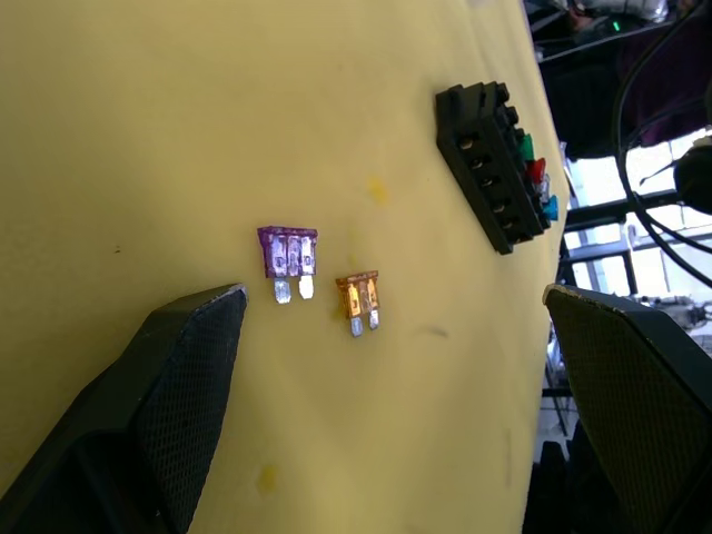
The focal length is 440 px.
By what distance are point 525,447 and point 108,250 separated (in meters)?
0.233

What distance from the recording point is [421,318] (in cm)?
16.4

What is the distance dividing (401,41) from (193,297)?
0.564 ft

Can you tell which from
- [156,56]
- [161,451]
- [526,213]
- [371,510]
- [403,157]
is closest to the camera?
[161,451]

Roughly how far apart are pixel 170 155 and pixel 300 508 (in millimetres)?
82

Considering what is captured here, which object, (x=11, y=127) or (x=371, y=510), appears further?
(x=371, y=510)

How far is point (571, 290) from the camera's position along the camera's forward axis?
9.1 centimetres

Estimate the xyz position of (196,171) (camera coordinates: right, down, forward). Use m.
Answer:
(-0.035, -0.020, 0.095)

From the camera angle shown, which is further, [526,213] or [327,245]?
[526,213]

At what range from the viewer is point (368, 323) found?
135 millimetres

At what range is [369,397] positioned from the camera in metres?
0.127

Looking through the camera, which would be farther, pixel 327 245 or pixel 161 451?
pixel 327 245

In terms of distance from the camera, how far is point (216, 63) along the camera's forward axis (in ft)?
0.345

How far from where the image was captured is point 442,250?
0.194 metres

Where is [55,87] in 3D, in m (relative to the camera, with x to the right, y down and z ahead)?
(-0.052, -0.031, 0.074)

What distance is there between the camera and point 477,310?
217mm

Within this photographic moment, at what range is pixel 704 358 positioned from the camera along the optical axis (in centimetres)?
6.3

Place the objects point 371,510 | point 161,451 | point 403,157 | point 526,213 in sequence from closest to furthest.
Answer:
point 161,451
point 371,510
point 403,157
point 526,213

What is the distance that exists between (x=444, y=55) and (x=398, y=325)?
184 mm

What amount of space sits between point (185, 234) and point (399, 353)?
0.273 feet

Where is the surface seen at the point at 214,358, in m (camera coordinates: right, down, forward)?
(-0.026, 0.017, 0.078)

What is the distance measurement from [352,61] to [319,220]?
0.236 ft

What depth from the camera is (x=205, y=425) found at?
0.075 m
